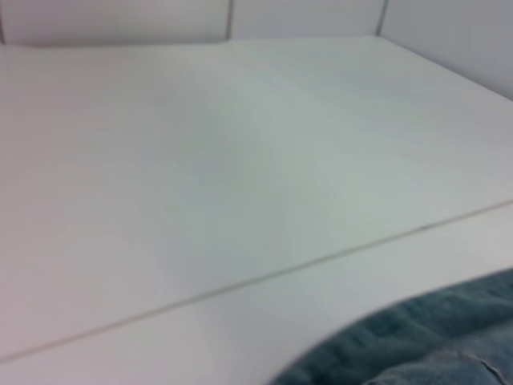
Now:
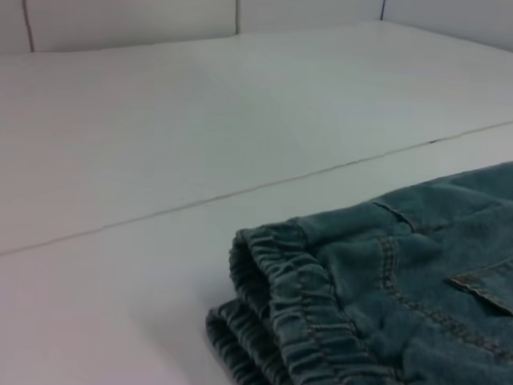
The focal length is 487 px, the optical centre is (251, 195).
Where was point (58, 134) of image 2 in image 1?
[22, 178]
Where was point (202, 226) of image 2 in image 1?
[173, 341]
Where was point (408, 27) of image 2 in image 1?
[404, 48]
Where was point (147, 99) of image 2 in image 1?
[125, 130]
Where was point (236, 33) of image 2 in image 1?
[227, 37]
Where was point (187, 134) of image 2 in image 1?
[165, 190]
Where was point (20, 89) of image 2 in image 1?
out of view
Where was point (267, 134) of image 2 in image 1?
[251, 198]
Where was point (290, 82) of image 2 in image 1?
[280, 118]
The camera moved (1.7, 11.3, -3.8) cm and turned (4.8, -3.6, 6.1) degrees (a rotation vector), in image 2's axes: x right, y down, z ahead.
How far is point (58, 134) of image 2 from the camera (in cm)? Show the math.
Match in image 1: (22, 178)
Lens distortion: small
Corrected for the turn = (22, 178) rotated by (-4.8, 3.6, -6.1) degrees = (59, 241)
Parallax in y = 241 - 134 = 107 px
Pixels from centre = 241 - 195 = 46 px
Depth = (focal length * move down - pixels from centre * move ahead) / parallax = (487 * 11.3 - 46 * (-3.8)) / 107 = (5503.1 - (-174.8)) / 107 = 5677.9 / 107 = 53.1 cm
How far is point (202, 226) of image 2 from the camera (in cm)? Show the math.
Match in image 1: (173, 341)
Lens distortion: small
Corrected for the turn = (173, 341) rotated by (-4.8, 3.6, -6.1) degrees = (221, 392)
Parallax in y = 392 - 226 = 166 px
Pixels from centre = 392 - 195 = 197 px
Depth = (focal length * move down - pixels from centre * move ahead) / parallax = (487 * 11.3 - 197 * (-3.8)) / 166 = (5503.1 - (-748.6)) / 166 = 6251.7 / 166 = 37.7 cm
